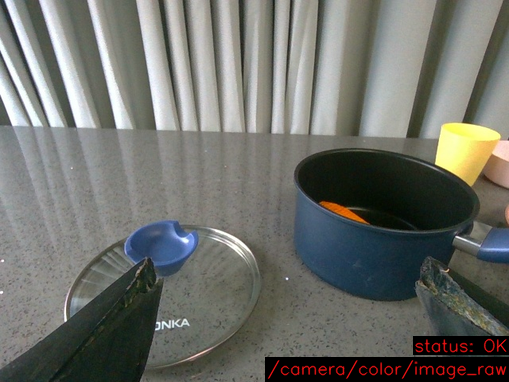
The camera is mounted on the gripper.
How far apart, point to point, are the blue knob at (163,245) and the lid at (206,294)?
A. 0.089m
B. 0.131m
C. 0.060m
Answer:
C
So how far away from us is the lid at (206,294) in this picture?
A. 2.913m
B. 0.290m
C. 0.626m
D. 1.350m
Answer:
B
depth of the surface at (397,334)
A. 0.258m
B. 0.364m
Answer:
A
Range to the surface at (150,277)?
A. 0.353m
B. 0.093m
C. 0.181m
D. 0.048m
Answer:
B
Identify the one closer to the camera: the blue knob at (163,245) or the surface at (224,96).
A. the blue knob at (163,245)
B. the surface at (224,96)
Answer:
A
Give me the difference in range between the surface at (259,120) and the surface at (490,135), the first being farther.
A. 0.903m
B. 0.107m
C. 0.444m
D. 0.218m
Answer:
D
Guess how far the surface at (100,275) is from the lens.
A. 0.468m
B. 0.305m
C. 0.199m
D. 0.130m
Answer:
B
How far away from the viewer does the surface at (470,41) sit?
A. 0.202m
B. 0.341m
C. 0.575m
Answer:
C
